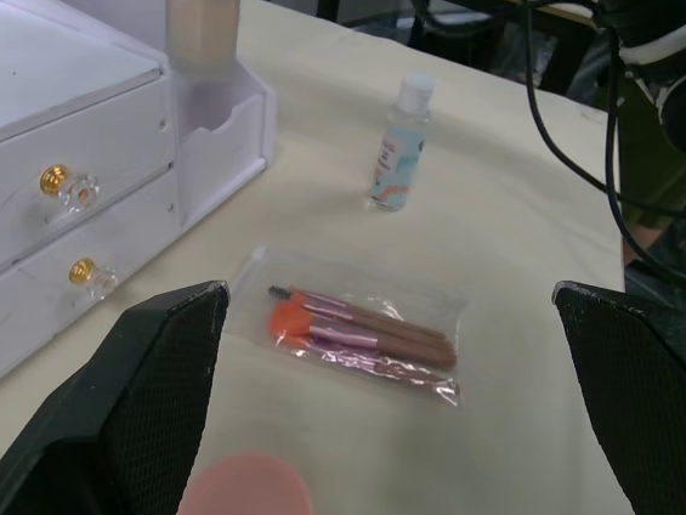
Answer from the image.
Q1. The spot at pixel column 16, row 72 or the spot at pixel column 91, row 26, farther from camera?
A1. The spot at pixel column 91, row 26

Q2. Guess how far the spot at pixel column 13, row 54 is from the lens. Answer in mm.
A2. 237 millimeters

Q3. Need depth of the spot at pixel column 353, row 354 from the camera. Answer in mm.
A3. 287 millimeters

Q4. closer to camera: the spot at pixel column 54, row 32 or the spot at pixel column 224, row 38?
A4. The spot at pixel column 54, row 32

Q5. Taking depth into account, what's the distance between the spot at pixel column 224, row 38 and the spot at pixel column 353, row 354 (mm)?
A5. 220 millimeters

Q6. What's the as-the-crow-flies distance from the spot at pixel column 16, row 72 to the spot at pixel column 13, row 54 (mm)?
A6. 24 millimeters

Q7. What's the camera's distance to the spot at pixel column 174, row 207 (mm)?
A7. 291 millimeters

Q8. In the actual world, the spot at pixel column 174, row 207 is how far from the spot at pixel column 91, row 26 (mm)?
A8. 107 millimeters

